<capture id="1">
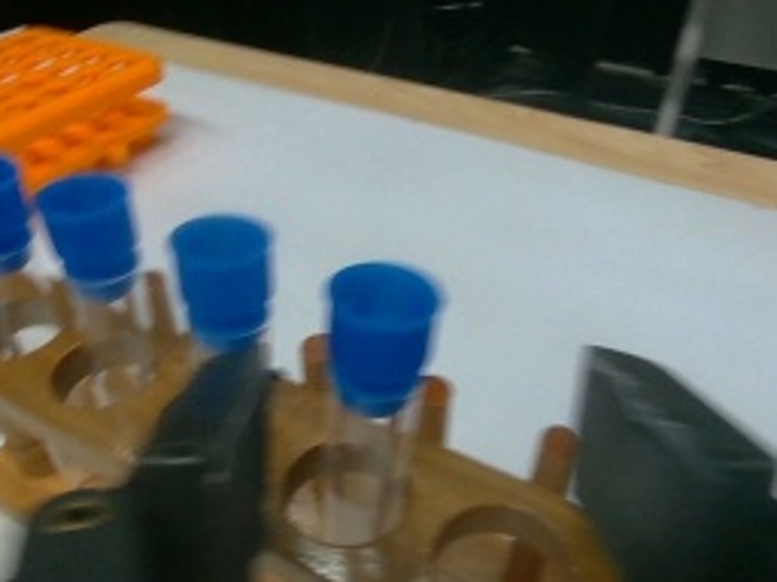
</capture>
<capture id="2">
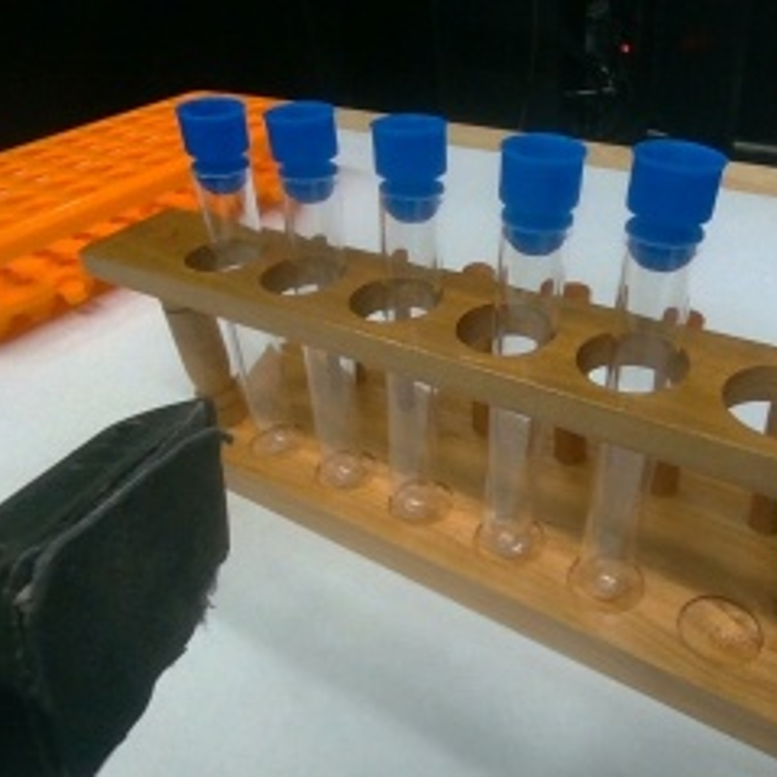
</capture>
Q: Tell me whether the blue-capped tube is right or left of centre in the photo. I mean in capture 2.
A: Right
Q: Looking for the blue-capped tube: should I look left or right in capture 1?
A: Left
